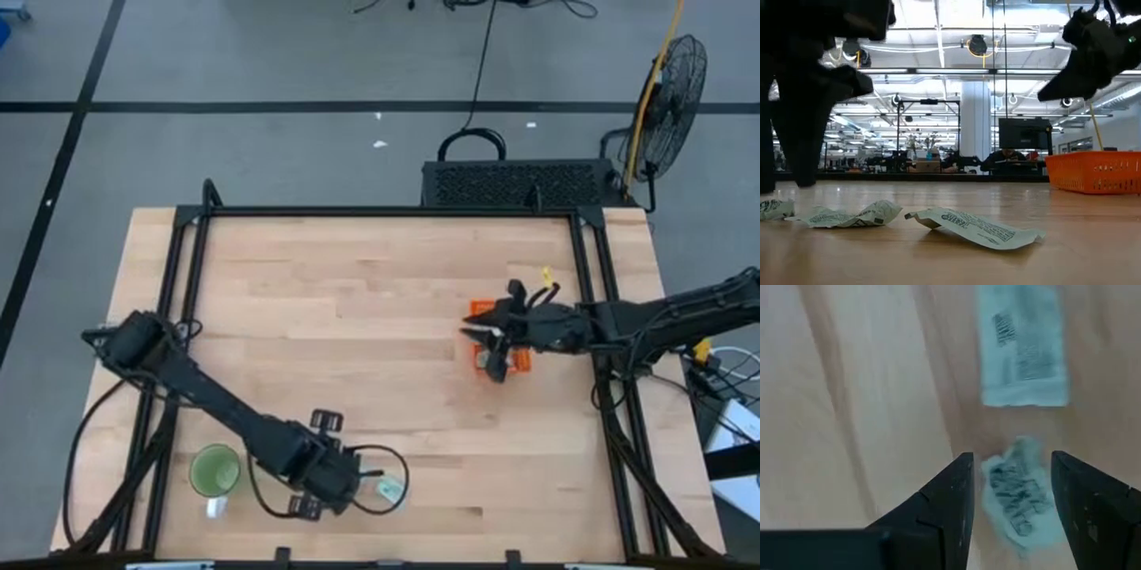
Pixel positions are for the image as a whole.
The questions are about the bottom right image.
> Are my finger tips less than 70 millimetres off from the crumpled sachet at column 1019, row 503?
Yes.
